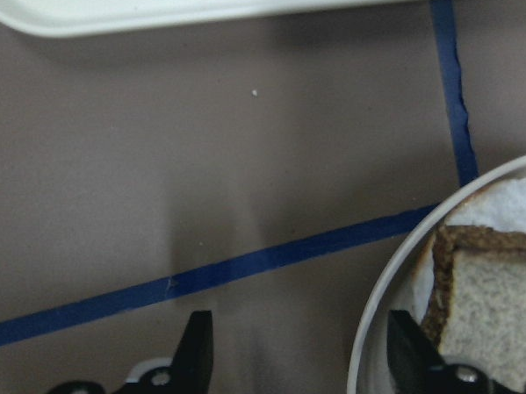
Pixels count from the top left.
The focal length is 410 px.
gripper-closest of the bread at (x=479, y=273) and the plate at (x=392, y=293): the plate
